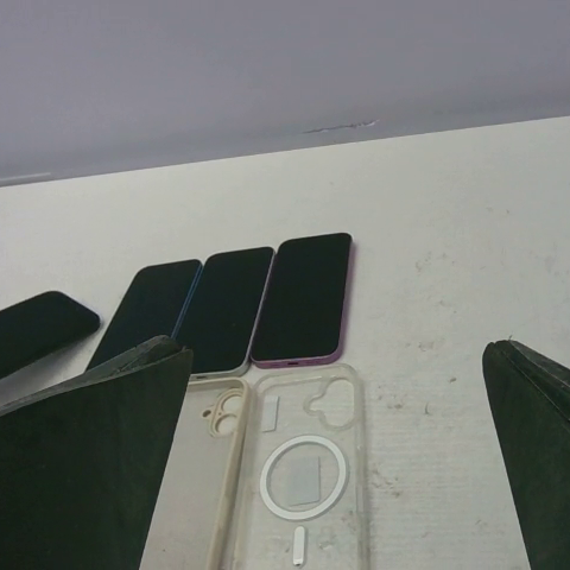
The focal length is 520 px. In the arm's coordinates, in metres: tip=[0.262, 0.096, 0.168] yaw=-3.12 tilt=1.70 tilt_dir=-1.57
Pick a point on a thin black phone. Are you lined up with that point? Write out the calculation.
Thin black phone: pixel (220, 321)
Where the gripper would land if lowered straight down: (408, 566)
Gap right in the image ≈ -0.138 m
Gap up in the image ≈ 0.196 m
Image right, in the arm's axes = (cos(yaw), sin(yaw)) = (cos(-3.12), sin(-3.12)) = (-1.000, -0.022)
Image up, in the arm's axes = (-sin(yaw), cos(yaw)) = (0.022, -1.000)
Move = gap right × image right + gap up × image up = -0.138 × (-1.000, -0.022) + 0.196 × (0.022, -1.000) = (0.142, -0.193) m
New position = tip + move = (0.262, 0.096) + (0.142, -0.193) = (0.404, -0.097) m
Distance to move = √(0.142² + (-0.193)²) = 0.240 m
Lined up (within 0.02 m)? 0.240 ≥ 0.02, so no
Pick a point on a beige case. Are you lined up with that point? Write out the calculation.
Beige case: pixel (191, 515)
Where the gripper would land if lowered straight down: (408, 566)
Gap right in the image ≈ -0.127 m
Gap up in the image ≈ 0.036 m
Image right, in the arm's axes = (cos(yaw), sin(yaw)) = (cos(-3.12), sin(-3.12)) = (-1.000, -0.022)
Image up, in the arm's axes = (-sin(yaw), cos(yaw)) = (0.022, -1.000)
Move = gap right × image right + gap up × image up = -0.127 × (-1.000, -0.022) + 0.036 × (0.022, -1.000) = (0.128, -0.033) m
New position = tip + move = (0.262, 0.096) + (0.128, -0.033) = (0.390, 0.063) m
Distance to move = √(0.128² + (-0.033)²) = 0.132 m
Lined up (within 0.02 m)? 0.132 ≥ 0.02, so no
